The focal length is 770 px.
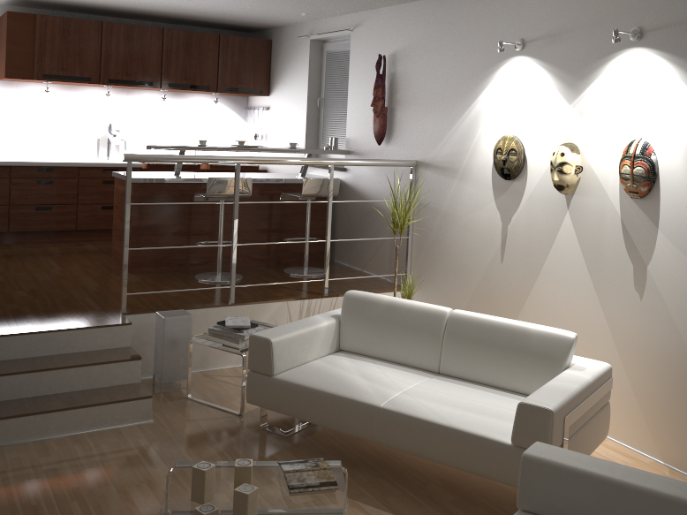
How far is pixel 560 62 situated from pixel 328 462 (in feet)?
9.25

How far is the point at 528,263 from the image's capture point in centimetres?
515

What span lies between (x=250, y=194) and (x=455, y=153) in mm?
1699

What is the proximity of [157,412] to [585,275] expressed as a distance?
2.70 meters

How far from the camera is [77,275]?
251 inches

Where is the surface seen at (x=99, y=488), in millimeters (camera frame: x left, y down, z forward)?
(1142, 1065, 3886)

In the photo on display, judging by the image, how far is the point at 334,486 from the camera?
3.33 meters

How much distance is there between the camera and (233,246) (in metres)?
5.57

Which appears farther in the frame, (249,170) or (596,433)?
(249,170)

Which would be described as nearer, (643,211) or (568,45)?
(643,211)

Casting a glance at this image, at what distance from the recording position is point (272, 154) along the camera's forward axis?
28.3 feet

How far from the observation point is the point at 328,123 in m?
7.76

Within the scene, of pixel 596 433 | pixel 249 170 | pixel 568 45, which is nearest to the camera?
pixel 596 433

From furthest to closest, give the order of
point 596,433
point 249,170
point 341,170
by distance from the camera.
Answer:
point 249,170 > point 341,170 > point 596,433

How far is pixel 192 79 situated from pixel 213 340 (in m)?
4.14

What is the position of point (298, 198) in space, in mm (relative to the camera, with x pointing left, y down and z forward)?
(397, -532, 6925)

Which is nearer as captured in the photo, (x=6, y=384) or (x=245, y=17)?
(x=6, y=384)

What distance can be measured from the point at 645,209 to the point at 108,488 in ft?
10.3

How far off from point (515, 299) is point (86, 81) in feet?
16.0

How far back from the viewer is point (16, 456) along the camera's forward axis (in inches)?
165

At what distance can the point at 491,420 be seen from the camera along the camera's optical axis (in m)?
3.78

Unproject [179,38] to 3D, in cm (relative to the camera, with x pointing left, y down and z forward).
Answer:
(173, -231, 803)

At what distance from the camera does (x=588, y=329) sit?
474cm
